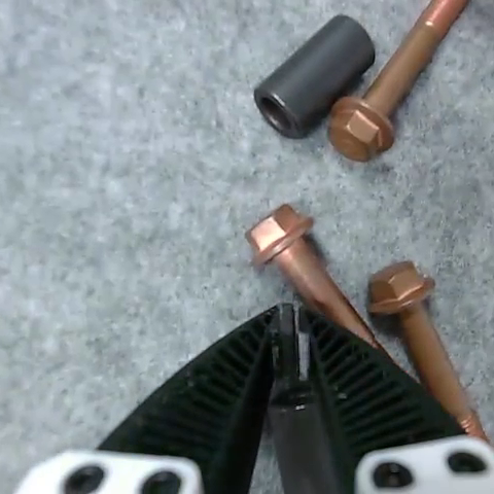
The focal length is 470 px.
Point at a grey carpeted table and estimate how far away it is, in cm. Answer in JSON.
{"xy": [120, 206], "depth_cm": 12.1}
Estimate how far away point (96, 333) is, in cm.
11.7
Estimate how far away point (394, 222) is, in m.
0.138
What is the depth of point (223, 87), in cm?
13.2
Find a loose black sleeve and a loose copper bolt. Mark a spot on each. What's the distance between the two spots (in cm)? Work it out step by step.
Loose black sleeve: pixel (314, 73), depth ≈ 12.3 cm
Loose copper bolt: pixel (294, 256), depth ≈ 12.1 cm
Difference in the image plane ≈ 4.8 cm
Depth difference = 12.3 − 12.1 = 0.2 cm
Straight-line distance = √(difference in the image plane² + depth difference²) = √(4.8² + 0.2²) = 4.8 cm
